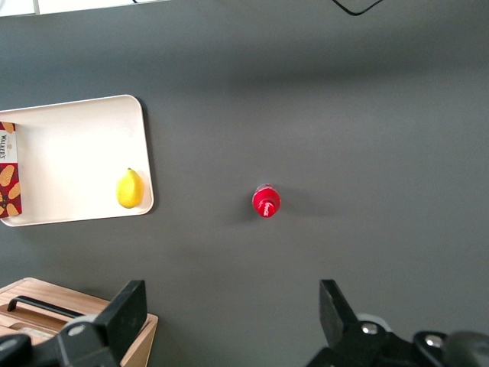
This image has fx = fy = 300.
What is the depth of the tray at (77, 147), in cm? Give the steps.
Physical size ≈ 27.0 cm
Opposite edges: (66, 102), (78, 219)
Size in pixels = √((78 − 66)² + (219 − 102)²) = 118 px
Distance = focal length × physical size / size in pixels = 300 × 27.0 / 118 = 68.6 cm
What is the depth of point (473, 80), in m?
0.597
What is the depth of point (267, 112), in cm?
63.2
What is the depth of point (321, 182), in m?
0.636
